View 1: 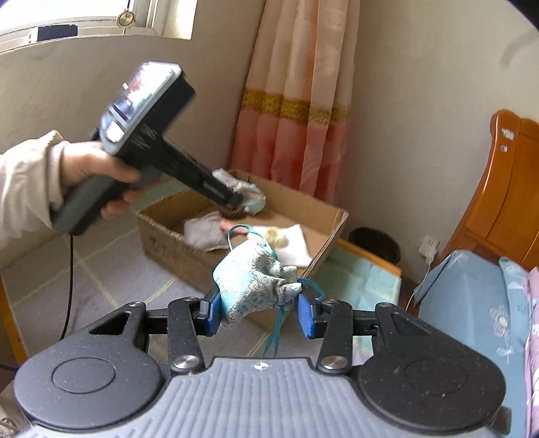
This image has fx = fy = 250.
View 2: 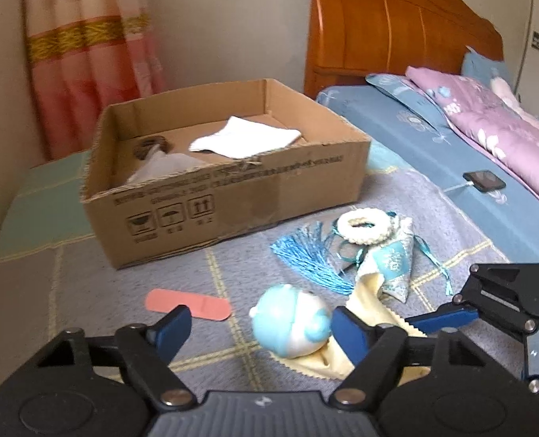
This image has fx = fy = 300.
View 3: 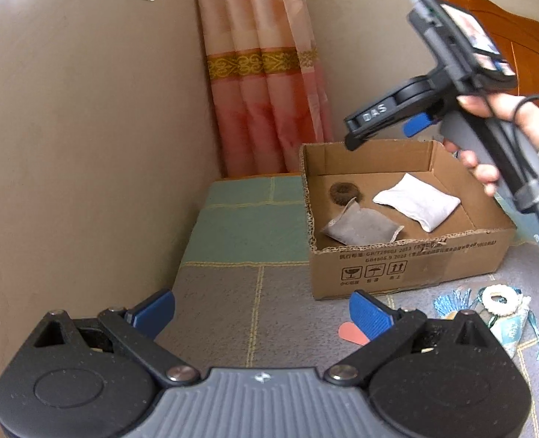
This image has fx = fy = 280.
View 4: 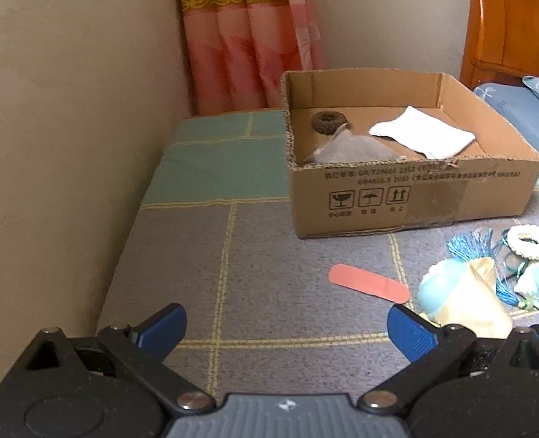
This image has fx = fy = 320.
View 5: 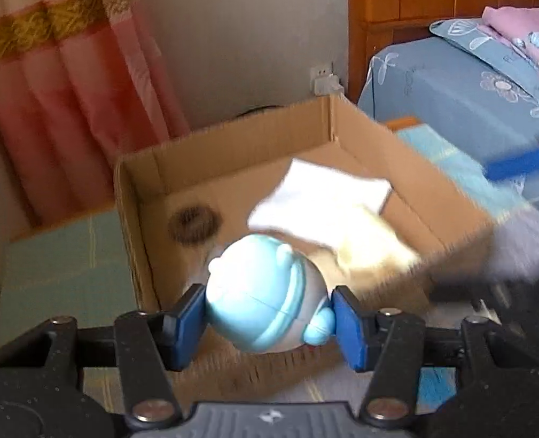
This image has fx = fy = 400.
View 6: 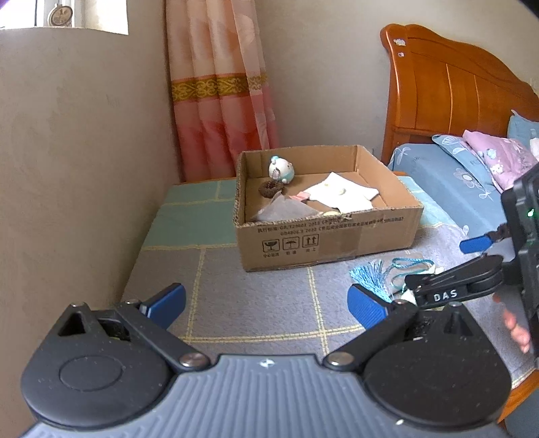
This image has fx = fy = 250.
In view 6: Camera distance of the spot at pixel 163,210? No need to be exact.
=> Estimated at 456 millimetres.
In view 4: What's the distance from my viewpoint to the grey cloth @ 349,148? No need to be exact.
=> 308 millimetres.
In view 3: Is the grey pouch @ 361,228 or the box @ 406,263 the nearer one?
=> The box, I think.
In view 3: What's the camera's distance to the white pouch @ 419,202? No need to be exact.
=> The white pouch @ 419,202 sits about 362 millimetres away.
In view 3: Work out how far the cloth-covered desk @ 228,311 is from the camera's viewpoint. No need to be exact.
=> 290 millimetres, roughly.
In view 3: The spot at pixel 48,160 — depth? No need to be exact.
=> The depth is 157 millimetres.
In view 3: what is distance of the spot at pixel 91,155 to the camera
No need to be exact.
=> About 212 millimetres from the camera.
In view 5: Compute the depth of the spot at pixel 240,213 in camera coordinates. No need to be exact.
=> Roughly 387 millimetres.
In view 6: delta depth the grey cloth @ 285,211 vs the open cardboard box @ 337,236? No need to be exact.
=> Around 63 millimetres, I think.
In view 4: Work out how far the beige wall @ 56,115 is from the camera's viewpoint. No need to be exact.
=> It's about 216 millimetres away.
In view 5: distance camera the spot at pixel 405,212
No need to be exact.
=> It's roughly 359 millimetres from the lens.
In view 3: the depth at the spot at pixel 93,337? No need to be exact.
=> About 75 millimetres from the camera.
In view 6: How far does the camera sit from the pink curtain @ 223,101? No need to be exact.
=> The depth is 664 millimetres.
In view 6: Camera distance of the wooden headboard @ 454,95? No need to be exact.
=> The camera is 895 millimetres from the wooden headboard @ 454,95.
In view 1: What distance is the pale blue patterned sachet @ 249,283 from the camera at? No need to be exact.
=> I'd say 120 millimetres.
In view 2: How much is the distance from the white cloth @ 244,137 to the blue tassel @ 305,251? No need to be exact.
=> About 187 millimetres apart.
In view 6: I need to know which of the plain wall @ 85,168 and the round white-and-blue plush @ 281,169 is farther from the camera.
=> The farther one is the round white-and-blue plush.
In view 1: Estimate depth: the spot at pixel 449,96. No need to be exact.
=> 682 millimetres.
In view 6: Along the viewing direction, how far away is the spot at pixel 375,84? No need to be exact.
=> Around 1014 millimetres.
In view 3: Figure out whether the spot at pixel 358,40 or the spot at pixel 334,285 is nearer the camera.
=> It looks like the spot at pixel 334,285 is nearer.
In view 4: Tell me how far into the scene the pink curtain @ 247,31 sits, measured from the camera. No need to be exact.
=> Looks like 606 millimetres.
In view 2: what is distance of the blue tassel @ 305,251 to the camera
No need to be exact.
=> I'd estimate 251 millimetres.
